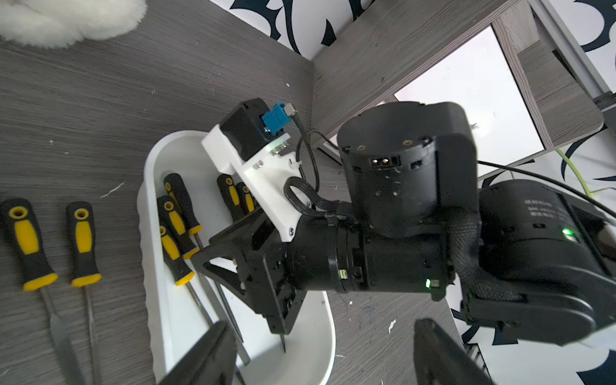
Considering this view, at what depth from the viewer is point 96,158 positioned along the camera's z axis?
253 mm

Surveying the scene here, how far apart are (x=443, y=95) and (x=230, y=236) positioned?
36.6 centimetres

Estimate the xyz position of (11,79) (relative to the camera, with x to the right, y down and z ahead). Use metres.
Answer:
(-0.244, -0.087, 0.229)

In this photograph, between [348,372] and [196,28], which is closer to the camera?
[348,372]

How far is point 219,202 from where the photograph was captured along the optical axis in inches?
12.61

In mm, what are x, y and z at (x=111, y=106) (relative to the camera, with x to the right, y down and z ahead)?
(-199, -82, 278)

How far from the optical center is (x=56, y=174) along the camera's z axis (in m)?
0.228

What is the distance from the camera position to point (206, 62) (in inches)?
15.71

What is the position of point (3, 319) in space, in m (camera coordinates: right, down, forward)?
(-0.195, 0.076, 0.184)

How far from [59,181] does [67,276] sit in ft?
0.239

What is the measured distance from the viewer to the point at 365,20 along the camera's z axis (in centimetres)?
54.9

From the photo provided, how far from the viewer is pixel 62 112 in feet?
0.807

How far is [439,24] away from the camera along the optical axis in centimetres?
36.7

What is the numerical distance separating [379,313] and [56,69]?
20.47 inches

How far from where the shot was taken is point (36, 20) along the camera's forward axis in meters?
0.227

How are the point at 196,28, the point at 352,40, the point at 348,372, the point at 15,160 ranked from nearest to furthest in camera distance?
the point at 15,160, the point at 348,372, the point at 196,28, the point at 352,40

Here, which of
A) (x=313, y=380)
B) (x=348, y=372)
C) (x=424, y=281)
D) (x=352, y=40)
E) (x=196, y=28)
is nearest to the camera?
(x=424, y=281)

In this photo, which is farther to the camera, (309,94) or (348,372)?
(309,94)

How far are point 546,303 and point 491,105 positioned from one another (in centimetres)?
37.3

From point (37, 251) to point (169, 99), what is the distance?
197 millimetres

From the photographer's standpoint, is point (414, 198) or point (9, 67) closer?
point (414, 198)

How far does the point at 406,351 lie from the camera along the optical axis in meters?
0.484

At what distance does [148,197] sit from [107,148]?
0.307 ft
